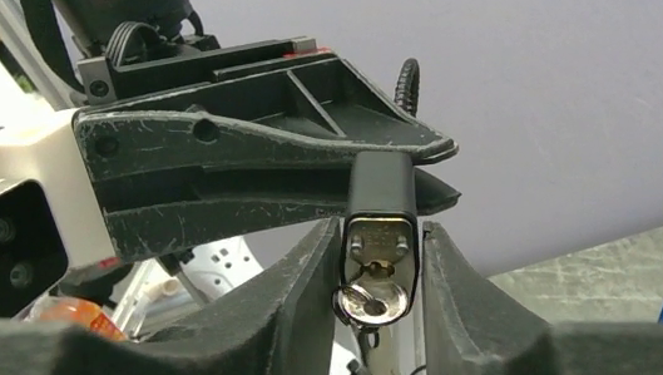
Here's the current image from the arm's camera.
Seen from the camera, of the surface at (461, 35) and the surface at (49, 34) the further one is the surface at (461, 35).
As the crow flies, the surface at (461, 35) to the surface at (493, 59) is 4.8cm.
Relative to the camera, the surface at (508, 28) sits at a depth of 59.8cm.
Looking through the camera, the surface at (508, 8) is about 58.6cm away.
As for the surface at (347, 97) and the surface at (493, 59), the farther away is the surface at (493, 59).
